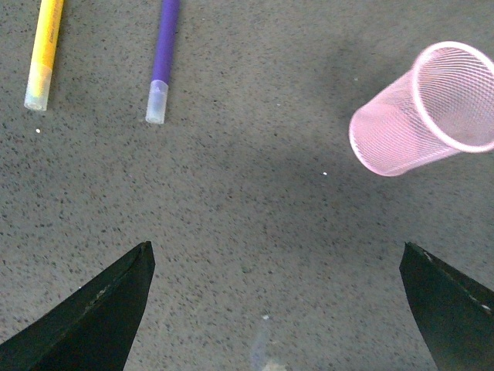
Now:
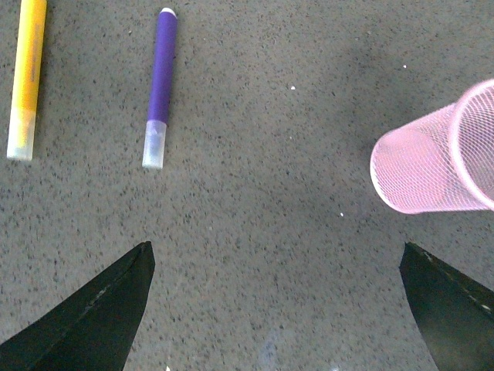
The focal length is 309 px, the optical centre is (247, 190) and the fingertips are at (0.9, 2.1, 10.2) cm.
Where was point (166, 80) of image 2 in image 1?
[169, 47]
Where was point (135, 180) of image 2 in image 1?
[138, 133]
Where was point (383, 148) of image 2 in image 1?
[360, 115]
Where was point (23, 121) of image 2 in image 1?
[41, 75]
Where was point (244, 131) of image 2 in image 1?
[237, 97]
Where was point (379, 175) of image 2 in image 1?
[357, 139]
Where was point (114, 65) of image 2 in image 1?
[123, 35]
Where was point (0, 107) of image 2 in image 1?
[20, 65]
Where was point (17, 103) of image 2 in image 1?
[37, 58]
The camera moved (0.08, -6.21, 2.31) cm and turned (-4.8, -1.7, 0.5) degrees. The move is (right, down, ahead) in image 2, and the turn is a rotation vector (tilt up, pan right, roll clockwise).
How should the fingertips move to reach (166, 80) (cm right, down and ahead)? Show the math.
Same point in image 1: (169, 47)
Lens distortion: small
With the camera's turn undone = (169, 47) rotated by (4.8, 1.7, -0.5) degrees = (174, 16)
Shift in y = 16 - 80 = -64 px
Pixels from centre = 16 - 190 = -174 px
Depth = (focal length × move down - pixels from centre × move ahead) / shift = (309 × (-6.21) - (-174) × 2.31) / (-64) = (-1918.89 - (-401.94)) / (-64) = -1516.95 / (-64) = 23.7 cm
Right of the camera = (x - centre x) × depth / focal length = (166 - 247) × 23.7 / 309 = -6.2 cm
Down from the camera = (y - centre y) × depth / focal length = (80 - 190) × 23.7 / 309 = -8.4 cm
From the fingertips = (right, down, depth) - fingertips = (-6.2, -8.4, 23.7) - (0.9, 2.1, 10.2) = (-7.1, -10.5, 13.5) cm
Between the fingers? no
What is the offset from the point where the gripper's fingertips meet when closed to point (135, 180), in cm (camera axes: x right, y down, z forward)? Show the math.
Same point in image 1: (138, 133)
Lens distortion: small
With the camera's turn undone = (138, 133) rotated by (4.8, 1.7, -0.5) degrees = (146, 107)
Shift in y = 107 - 180 = -73 px
Pixels from centre = 107 - 190 = -83 px
Depth = (focal length × move down - pixels from centre × move ahead) / shift = (309 × (-6.21) - (-83) × 2.31) / (-73) = (-1918.89 - (-191.73)) / (-73) = -1727.16 / (-73) = 23.7 cm
Right of the camera = (x - centre x) × depth / focal length = (135 - 247) × 23.7 / 309 = -8.6 cm
Down from the camera = (y - centre y) × depth / focal length = (180 - 190) × 23.7 / 309 = -0.8 cm
From the fingertips = (right, down, depth) - fingertips = (-8.6, -0.8, 23.7) - (0.9, 2.1, 10.2) = (-9.5, -2.9, 13.5) cm
Between the fingers? no
